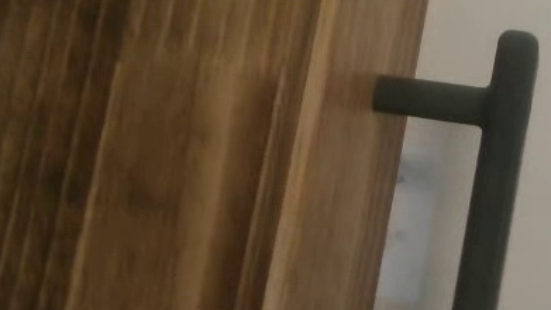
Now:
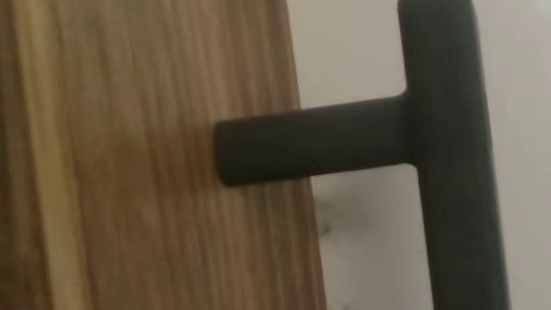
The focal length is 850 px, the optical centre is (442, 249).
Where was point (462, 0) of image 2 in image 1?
[533, 47]
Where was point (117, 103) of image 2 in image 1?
[351, 39]
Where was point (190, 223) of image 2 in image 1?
[356, 118]
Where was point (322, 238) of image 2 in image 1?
[397, 185]
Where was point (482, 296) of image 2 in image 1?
[498, 206]
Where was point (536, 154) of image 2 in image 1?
[549, 170]
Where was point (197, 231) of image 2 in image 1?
[357, 124]
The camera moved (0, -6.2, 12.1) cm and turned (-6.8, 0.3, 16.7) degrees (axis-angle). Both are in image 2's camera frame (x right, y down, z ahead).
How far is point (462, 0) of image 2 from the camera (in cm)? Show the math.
In image 1: (533, 47)
Lens distortion: small
Corrected for the turn = (533, 47) rotated by (6.8, -0.3, -16.7) degrees = (453, -80)
Parallax in y = -80 − 0 = -80 px
Pixels from centre = -80 − 249 = -329 px
Depth = (focal length × move down − pixels from centre × move ahead) ÷ parallax = (850 × (-6.2) − (-329) × 12.1) ÷ (-80) = (-5270 − (-3980.9)) ÷ (-80) = -1289.1 ÷ (-80) = 16.1 cm
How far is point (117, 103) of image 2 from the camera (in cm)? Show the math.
In image 1: (351, 39)
Lens distortion: small
Corrected for the turn = (351, 39) rotated by (6.8, -0.3, -16.7) degrees = (270, -33)
Parallax in x = 270 − 117 = 153 px
Pixels from centre = 270 − 442 = -172 px
Depth = (focal length × move right − pixels from centre × move ahead) ÷ parallax = (850 × 0 − (-172) × 12.1) ÷ 153 = (0 − (-2081.2)) ÷ 153 = 2081.2 ÷ 153 = 13.6 cm
